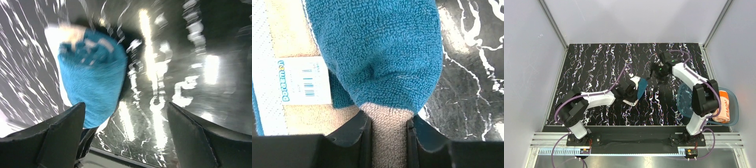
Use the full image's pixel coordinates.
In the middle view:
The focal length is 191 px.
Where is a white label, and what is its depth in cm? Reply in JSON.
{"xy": [302, 86], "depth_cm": 13.6}
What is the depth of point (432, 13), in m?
0.106
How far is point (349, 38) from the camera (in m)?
0.104
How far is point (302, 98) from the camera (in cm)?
13.7
